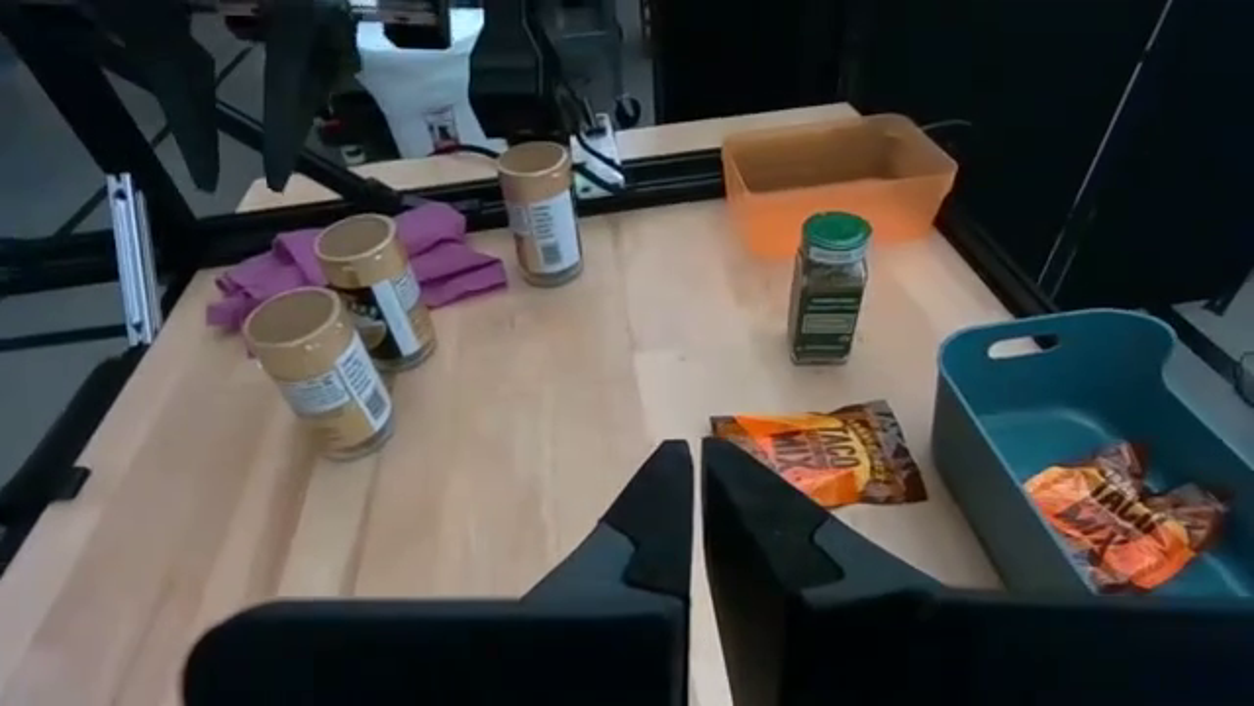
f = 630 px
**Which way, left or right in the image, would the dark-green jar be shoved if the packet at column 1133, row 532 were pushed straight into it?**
Left

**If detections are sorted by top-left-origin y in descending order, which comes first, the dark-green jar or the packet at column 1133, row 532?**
The packet

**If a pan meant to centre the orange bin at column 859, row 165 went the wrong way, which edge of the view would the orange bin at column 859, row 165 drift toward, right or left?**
Right

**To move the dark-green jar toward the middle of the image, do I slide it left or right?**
Left

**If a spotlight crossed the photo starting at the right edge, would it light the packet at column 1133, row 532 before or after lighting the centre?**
Before

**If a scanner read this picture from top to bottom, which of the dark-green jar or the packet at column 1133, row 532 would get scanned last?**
The packet

